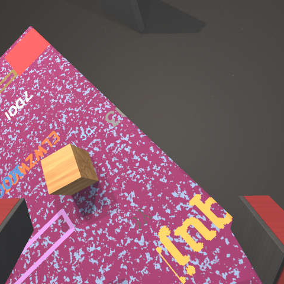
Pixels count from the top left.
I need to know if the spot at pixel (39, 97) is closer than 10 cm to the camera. No.
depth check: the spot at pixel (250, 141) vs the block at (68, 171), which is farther The spot at pixel (250, 141).
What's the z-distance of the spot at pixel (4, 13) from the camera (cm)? 188.9 cm.
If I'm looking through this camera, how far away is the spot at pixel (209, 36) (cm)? 123.4 cm.
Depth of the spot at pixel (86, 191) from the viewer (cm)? 16.0 cm.
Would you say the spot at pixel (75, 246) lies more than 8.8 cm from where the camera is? Yes.
